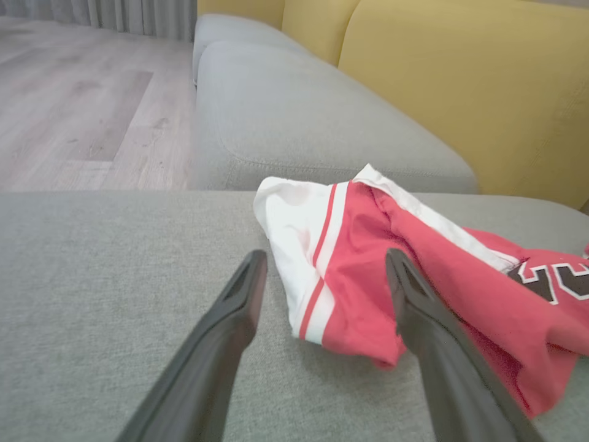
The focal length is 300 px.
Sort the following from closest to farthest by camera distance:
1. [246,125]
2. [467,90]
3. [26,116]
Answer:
1. [246,125]
2. [467,90]
3. [26,116]

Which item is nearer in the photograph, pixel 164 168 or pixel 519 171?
pixel 519 171

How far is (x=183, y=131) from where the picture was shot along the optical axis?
1298 mm

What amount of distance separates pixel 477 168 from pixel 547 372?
64.4 centimetres

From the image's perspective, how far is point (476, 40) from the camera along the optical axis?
27.06 inches

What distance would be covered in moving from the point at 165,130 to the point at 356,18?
0.930 metres

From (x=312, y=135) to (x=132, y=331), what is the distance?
1.442 feet

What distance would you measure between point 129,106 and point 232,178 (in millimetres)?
1221

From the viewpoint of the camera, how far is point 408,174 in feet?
1.795

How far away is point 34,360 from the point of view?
145 mm

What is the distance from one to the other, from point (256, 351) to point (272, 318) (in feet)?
0.076

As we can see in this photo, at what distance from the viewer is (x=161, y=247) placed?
224mm

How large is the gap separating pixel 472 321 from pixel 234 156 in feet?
1.350

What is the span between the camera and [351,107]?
0.694m

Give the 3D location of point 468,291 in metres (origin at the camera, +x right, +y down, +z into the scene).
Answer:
(0.097, 0.040, 0.157)

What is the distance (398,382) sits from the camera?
0.513 ft

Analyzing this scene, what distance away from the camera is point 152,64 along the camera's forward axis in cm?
205.8

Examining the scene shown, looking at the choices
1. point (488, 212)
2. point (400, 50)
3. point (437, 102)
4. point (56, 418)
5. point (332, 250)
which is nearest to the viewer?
point (56, 418)

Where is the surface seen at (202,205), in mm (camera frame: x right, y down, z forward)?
(-83, -13, 284)

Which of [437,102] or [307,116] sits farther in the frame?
[437,102]

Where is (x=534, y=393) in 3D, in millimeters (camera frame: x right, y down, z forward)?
(130, 94, 143)

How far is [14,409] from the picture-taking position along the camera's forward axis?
0.416 feet

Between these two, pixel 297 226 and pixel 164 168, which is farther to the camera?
pixel 164 168
